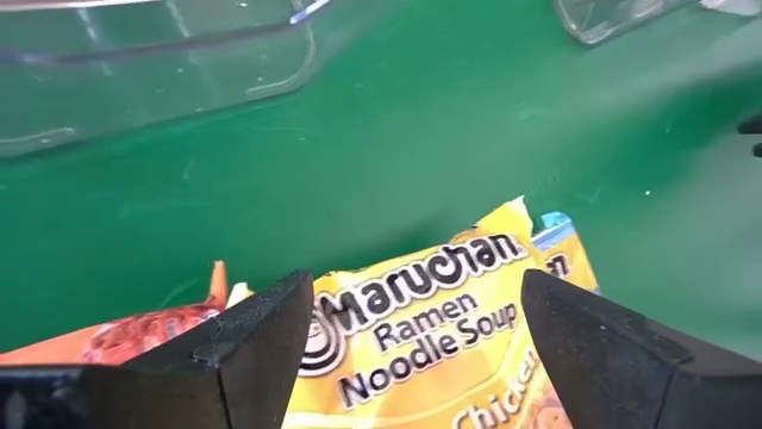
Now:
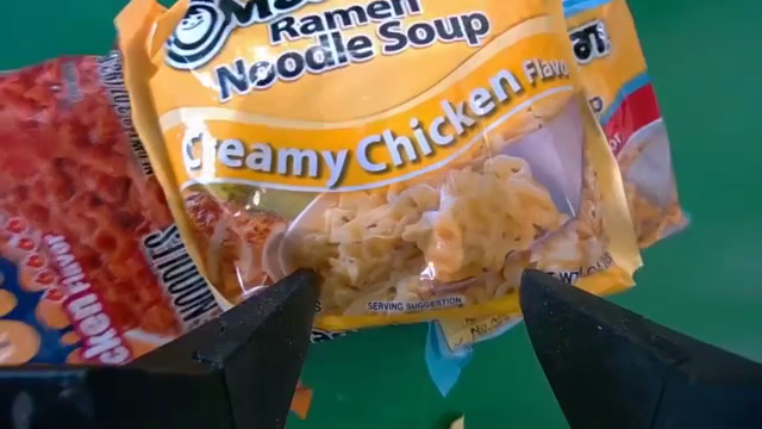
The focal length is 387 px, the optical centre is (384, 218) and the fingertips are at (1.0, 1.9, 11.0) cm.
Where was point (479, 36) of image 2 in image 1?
[513, 321]
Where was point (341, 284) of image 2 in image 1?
out of view
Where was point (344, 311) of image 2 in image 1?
out of view
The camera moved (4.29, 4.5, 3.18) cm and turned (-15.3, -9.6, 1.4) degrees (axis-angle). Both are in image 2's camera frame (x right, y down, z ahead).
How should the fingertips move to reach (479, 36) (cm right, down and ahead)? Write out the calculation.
In image 1: (513, 321)
Lens distortion: small
With the camera's turn undone = (513, 321) rotated by (15.3, 9.6, -1.4) degrees = (586, 215)
Shift in y = 215 − 36 = 179 px
Pixels from centre = 215 − 218 = -3 px
Depth = (focal length × move down − pixels from centre × move ahead) ÷ shift = (387 × 4.5 − (-3) × 3.18) ÷ 179 = (1741.5 − (-9.54)) ÷ 179 = 1751.04 ÷ 179 = 9.8 cm
Right of the camera = (x − centre x) × depth ÷ focal length = (479 − 384) × 9.8 ÷ 387 = 2.4 cm
Down from the camera = (y − centre y) × depth ÷ focal length = (36 − 218) × 9.8 ÷ 387 = -4.6 cm
From the fingertips = (right, down, depth) − fingertips = (2.4, -4.6, 9.8) − (1.0, 1.9, 11.0) = (1.4, -6.5, -1.2) cm
Between the fingers? no
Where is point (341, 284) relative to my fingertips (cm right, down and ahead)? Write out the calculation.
In image 1: out of view, so can't triangulate
Depth ≈ 10.4 cm
Right of the camera = (x − centre x) × depth ÷ focal length = (341 − 384) × 10.4 ÷ 387 = -1.2 cm
Down from the camera = (y − centre y) × depth ÷ focal length = (284 − 218) × 10.4 ÷ 387 = 1.8 cm
From the fingertips = (right, down, depth) − fingertips = (-1.2, 1.8, 10.4) − (1.0, 1.9, 11.0) = (-2.2, -0.1, -0.6) cm
Between the fingers? maybe
